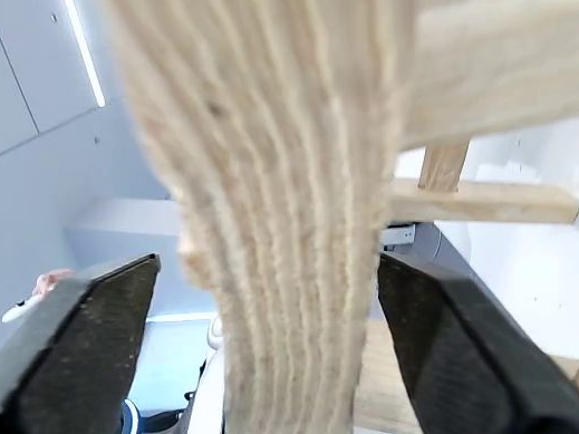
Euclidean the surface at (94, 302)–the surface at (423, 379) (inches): 3
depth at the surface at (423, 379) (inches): 3
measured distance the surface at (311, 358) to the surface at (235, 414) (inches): 1
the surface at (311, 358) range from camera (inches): 3
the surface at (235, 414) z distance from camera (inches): 3
